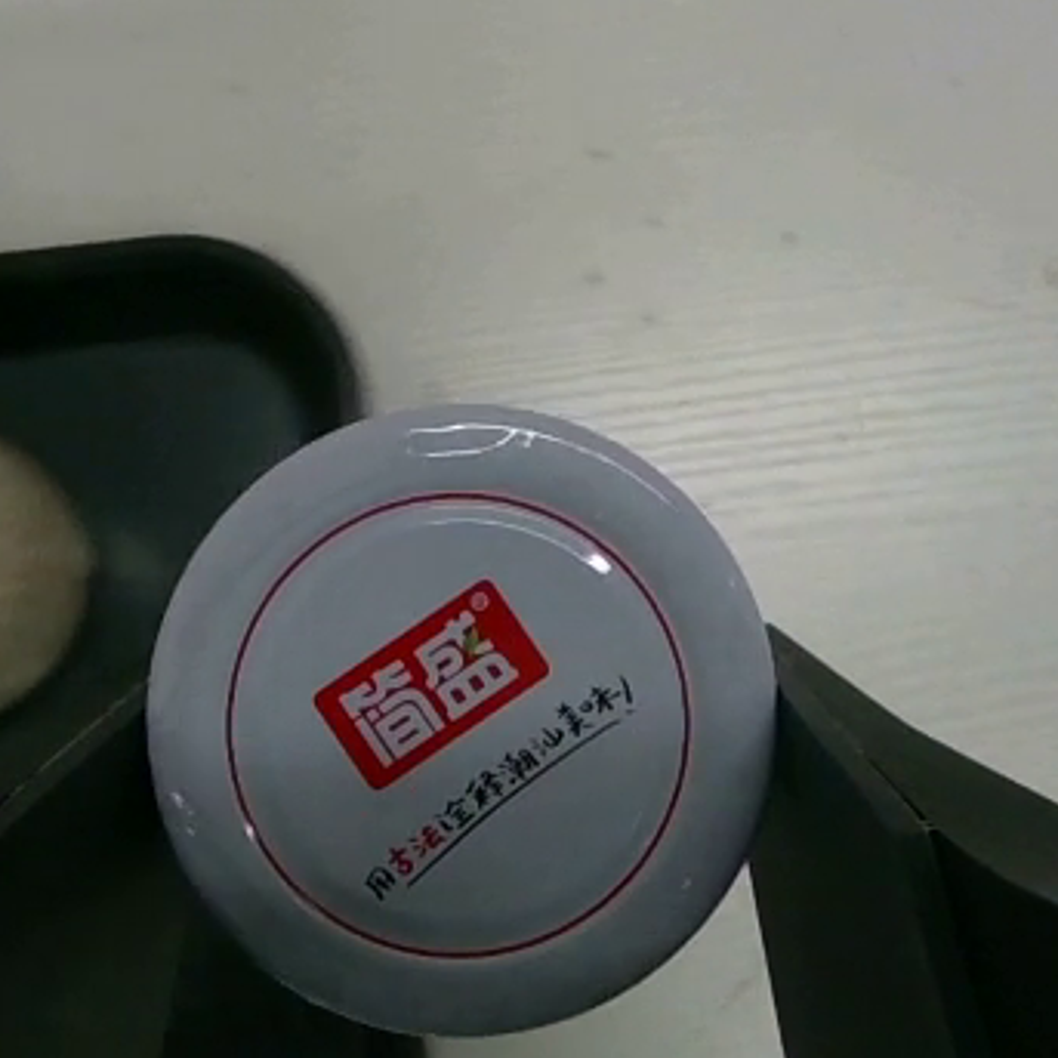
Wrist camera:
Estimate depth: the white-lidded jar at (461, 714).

116mm

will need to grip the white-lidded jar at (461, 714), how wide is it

60mm

